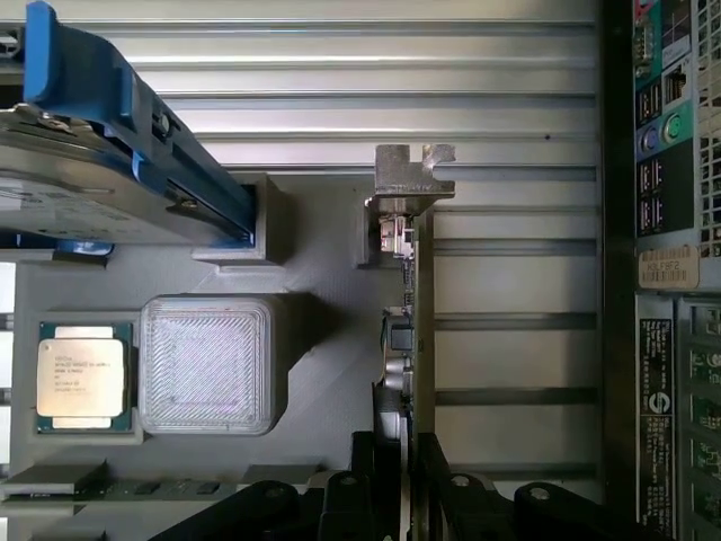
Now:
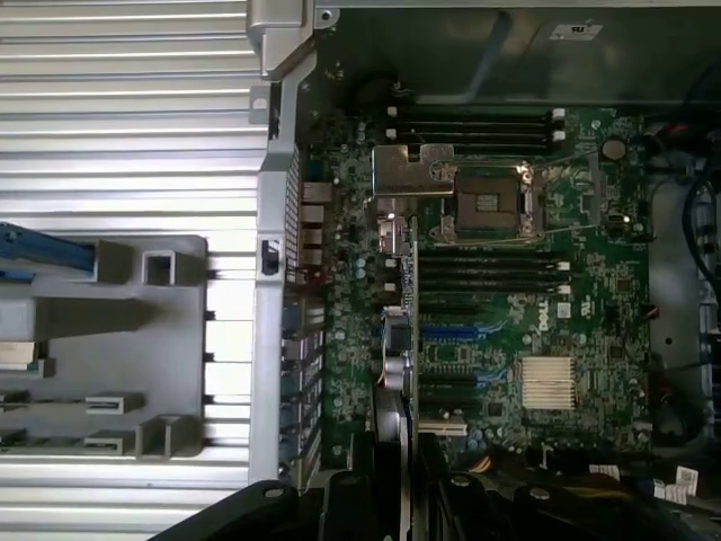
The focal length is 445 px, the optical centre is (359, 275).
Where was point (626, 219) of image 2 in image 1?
out of view
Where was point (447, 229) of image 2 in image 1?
out of view
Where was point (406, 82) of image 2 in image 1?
out of view
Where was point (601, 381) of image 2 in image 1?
out of view
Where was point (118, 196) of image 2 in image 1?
[262, 106]
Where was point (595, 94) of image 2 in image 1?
out of view
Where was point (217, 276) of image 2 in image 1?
[455, 251]
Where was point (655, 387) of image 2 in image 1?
out of view
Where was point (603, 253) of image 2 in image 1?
out of view
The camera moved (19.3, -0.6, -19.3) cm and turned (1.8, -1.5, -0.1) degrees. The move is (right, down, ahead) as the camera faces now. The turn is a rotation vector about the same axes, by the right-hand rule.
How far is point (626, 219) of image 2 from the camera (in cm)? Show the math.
Match in image 1: out of view, so can't triangulate
Depth by eye: about 38.3 cm
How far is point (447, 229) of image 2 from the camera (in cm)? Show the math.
Match in image 1: out of view, so can't triangulate
Depth by eye: about 39.4 cm
